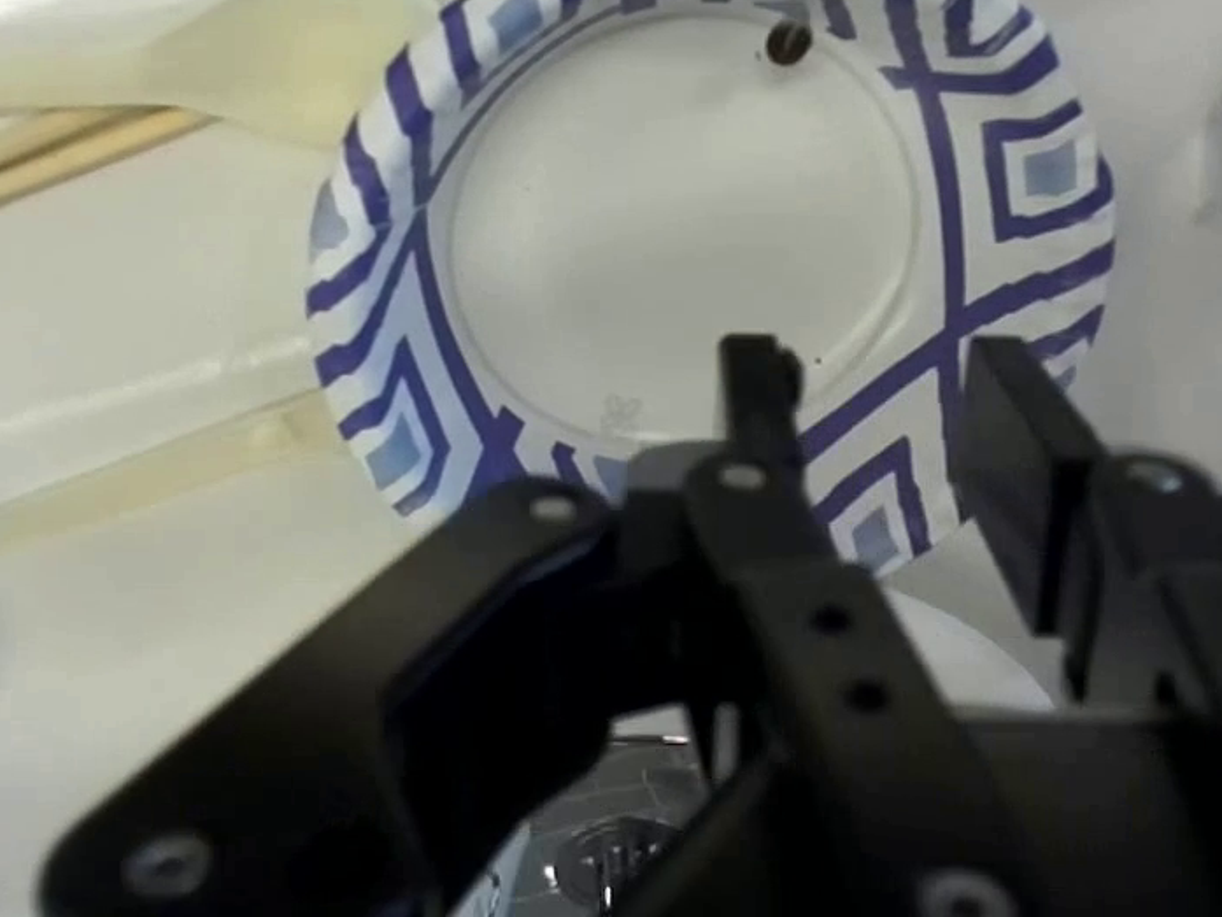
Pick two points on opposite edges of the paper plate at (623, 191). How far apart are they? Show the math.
Actual size ≈ 14.4 cm
Opposite edges: (329, 181), (1109, 265)
Size in pixels = sqrt((1109 - 329)^2 + (265 - 181)^2) = 785 px
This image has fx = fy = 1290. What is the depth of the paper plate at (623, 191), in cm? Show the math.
Depth = focal length * actual size / size in pixels = 1290 * 14.4 / 785 = 23.7 cm
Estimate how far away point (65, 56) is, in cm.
23.6
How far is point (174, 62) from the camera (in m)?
0.234
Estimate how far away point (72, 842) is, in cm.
8.2
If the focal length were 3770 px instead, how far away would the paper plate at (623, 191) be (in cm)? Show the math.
Depth = focal length * actual size / size in pixels = 3770 * 14.4 / 785 = 69.2 cm
